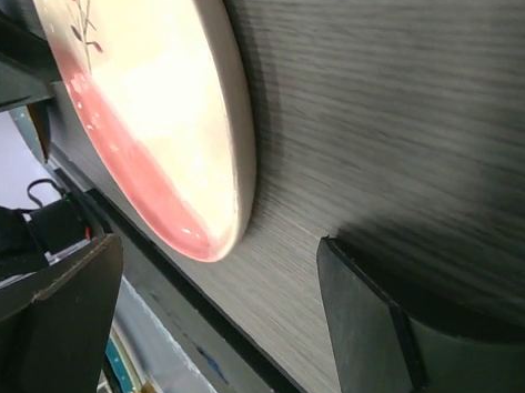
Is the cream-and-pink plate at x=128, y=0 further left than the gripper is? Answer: Yes
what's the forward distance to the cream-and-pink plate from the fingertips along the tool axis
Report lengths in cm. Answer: 9.4
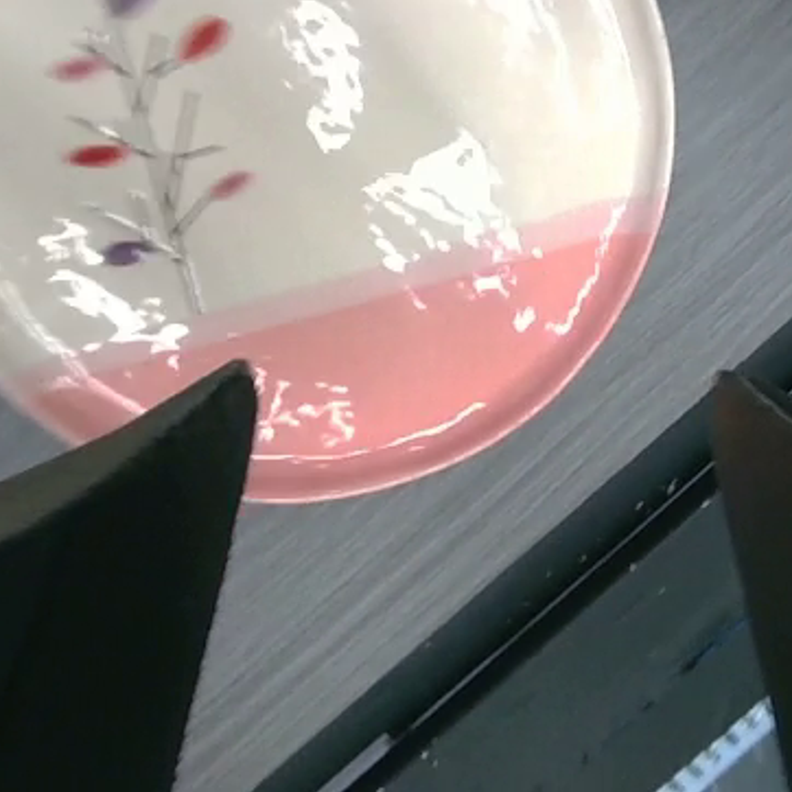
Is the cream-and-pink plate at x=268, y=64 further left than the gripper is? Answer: Yes
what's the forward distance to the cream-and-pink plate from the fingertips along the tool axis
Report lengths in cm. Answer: 11.3
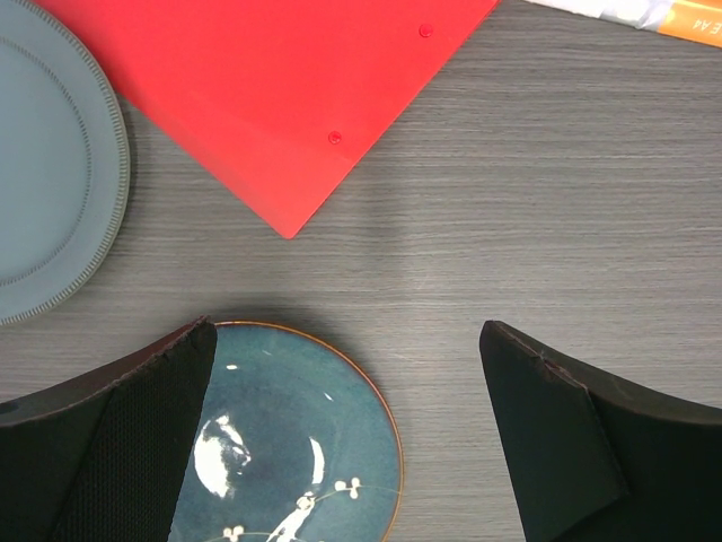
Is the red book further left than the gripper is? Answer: Yes
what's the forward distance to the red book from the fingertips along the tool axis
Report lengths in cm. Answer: 19.5
